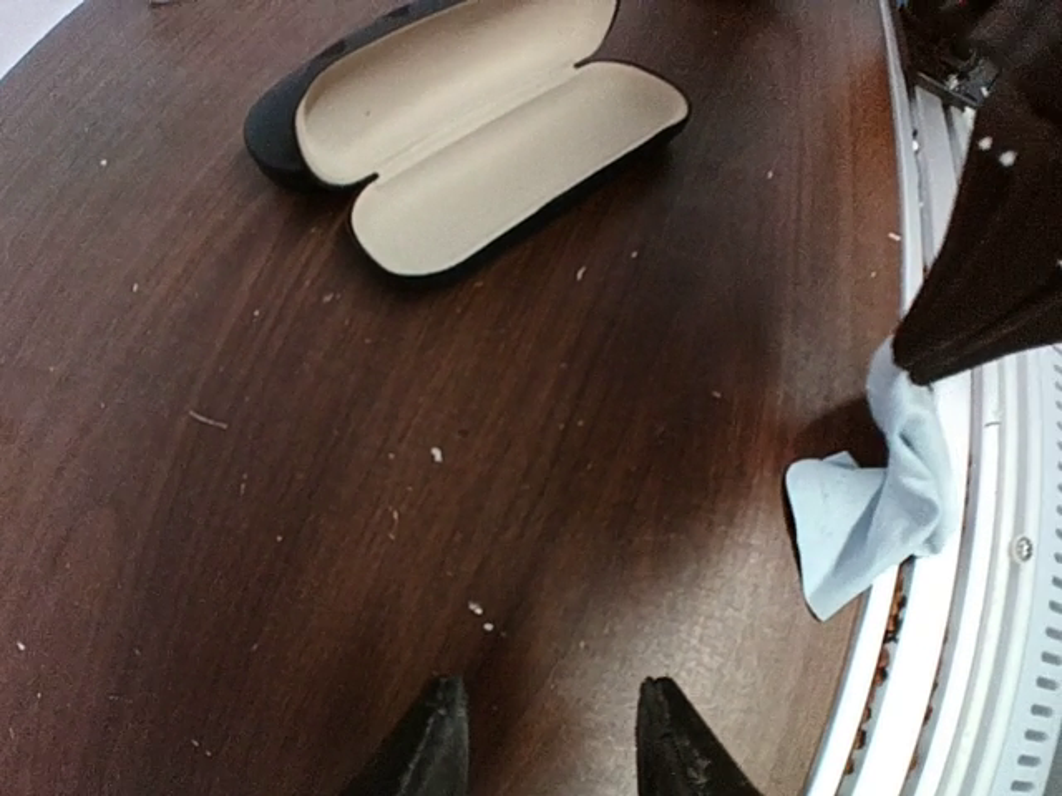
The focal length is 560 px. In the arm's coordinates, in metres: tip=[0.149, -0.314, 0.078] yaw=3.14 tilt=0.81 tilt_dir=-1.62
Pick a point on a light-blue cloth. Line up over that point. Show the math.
Light-blue cloth: at (865, 521)
Spot straight below the gripper: (541, 675)
Error right in the picture ≈ 0.112 m
Error up in the picture ≈ 0.044 m
Picture right, in the arm's axes = (cos(yaw), sin(yaw)) = (cos(3.14), sin(3.14)) = (-1.000, 0.002)
Picture up, in the arm's axes = (-sin(yaw), cos(yaw)) = (-0.002, -1.000)
Move = error right * picture right + error up * picture up = 0.112 * (-1.000, 0.002) + 0.044 * (-0.002, -1.000) = (-0.112, -0.044) m
Goal = tip + move = (0.149, -0.314) + (-0.112, -0.044) = (0.037, -0.358) m
Distance to move = sqrt((-0.112)^2 + (-0.044)^2) = 0.120 m
Lined up before moving (within 0.02 m)? 0.120 >= 0.02, so no
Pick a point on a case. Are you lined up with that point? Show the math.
Case: at (470, 111)
Spot straight below the gripper: (541, 675)
Error right in the picture ≈ -0.031 m
Error up in the picture ≈ 0.206 m
Picture right, in the arm's axes = (cos(yaw), sin(yaw)) = (cos(3.14), sin(3.14)) = (-1.000, 0.002)
Picture up, in the arm's axes = (-sin(yaw), cos(yaw)) = (-0.002, -1.000)
Move = error right * picture right + error up * picture up = -0.031 * (-1.000, 0.002) + 0.206 * (-0.002, -1.000) = (0.031, -0.206) m
Goal = tip + move = (0.149, -0.314) + (0.031, -0.206) = (0.180, -0.520) m
Distance to move = sqrt(0.031^2 + (-0.206)^2) = 0.208 m
Lined up (within 0.02 m)? 0.208 >= 0.02, so no
